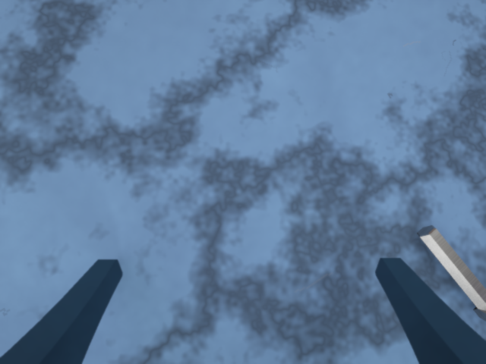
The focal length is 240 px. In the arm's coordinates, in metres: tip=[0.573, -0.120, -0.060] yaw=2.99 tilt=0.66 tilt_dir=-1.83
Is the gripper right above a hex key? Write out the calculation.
Hex key: pixel (455, 267)
Spot straight below the gripper: (246, 261)
Gap right in the picture ≈ 0.094 m
Gap up in the picture ≈ -0.004 m
Picture right, in the arm's axes = (cos(yaw), sin(yaw)) = (cos(2.99), sin(2.99)) = (-0.989, 0.151)
Picture up, in the arm's axes = (-sin(yaw), cos(yaw)) = (-0.151, -0.989)
Move = gap right * picture right + gap up * picture up = 0.094 * (-0.989, 0.151) + (-0.004) * (-0.151, -0.989) = (-0.092, 0.018) m
Target = tip + move = (0.573, -0.120) + (-0.092, 0.018) = (0.481, -0.102) m
Distance to move = sqrt((-0.092)^2 + 0.018^2) = 0.094 m
Lined up (within 0.02 m)? 0.094 >= 0.02, so no
